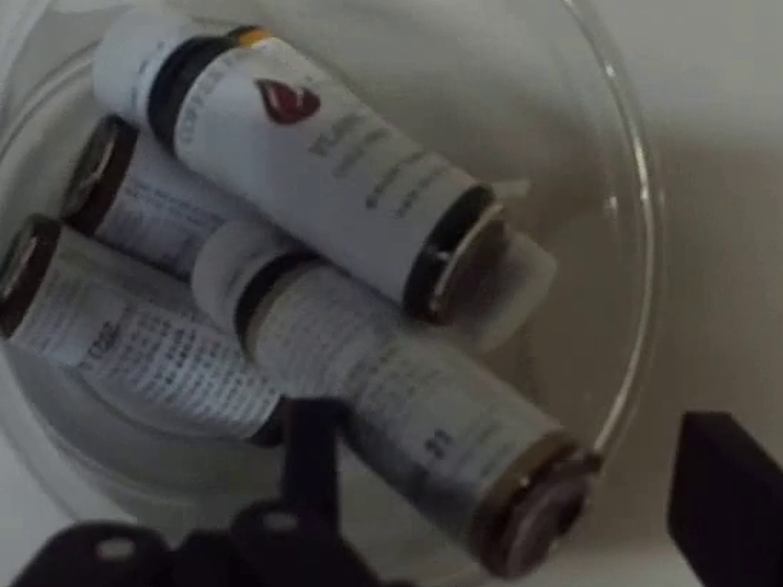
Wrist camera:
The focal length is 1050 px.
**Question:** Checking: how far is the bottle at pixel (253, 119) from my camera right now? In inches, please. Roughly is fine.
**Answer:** I'd say 7in.

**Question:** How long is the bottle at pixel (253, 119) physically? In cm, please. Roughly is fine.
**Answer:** around 8cm

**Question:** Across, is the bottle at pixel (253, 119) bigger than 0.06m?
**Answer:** no

